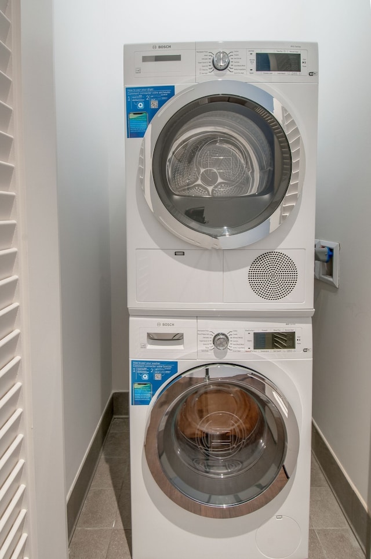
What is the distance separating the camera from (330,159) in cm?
182

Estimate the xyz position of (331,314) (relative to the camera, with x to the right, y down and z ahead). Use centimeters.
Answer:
(65, 16, 183)

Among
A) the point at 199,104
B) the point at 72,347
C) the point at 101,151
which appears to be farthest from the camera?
the point at 101,151

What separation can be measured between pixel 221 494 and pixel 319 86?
71.9 inches

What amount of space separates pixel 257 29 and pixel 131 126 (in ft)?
4.18

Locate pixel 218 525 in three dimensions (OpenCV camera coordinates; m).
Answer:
(0.11, 0.82, 1.38)

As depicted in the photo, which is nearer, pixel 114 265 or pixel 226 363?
pixel 226 363

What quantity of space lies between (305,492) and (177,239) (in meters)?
0.95

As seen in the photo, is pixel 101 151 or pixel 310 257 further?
pixel 101 151

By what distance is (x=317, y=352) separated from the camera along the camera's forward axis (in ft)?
6.66

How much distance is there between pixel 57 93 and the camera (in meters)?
1.41

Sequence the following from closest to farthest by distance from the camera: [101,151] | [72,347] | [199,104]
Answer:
[199,104], [72,347], [101,151]

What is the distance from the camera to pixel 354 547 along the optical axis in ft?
4.80

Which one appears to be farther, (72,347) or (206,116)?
(72,347)

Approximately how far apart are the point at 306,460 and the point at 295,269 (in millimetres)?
637

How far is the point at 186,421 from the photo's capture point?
4.67 ft

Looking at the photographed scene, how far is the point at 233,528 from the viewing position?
1.37 meters

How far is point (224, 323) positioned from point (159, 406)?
34 cm

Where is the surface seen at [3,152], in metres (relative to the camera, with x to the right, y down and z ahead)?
(-0.34, -0.24, 0.77)

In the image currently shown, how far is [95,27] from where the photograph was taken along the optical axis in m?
1.99

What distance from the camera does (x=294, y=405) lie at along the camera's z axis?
1365mm

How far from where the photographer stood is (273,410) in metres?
1.33

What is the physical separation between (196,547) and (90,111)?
1811mm
